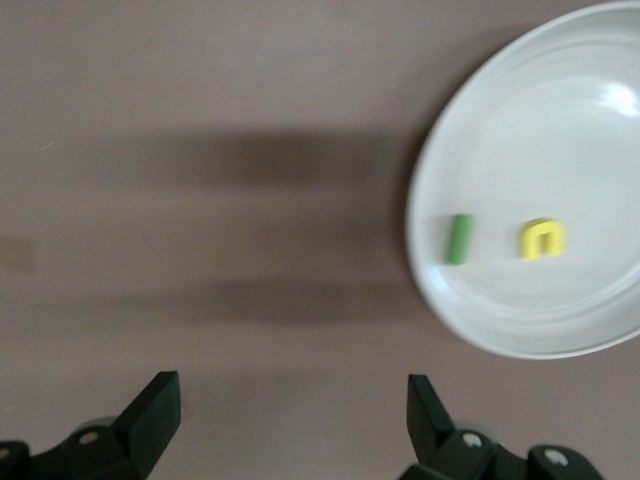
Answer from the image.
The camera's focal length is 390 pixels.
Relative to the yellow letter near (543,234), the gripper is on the left.
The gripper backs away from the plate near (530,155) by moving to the left.
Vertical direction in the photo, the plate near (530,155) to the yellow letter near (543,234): down.
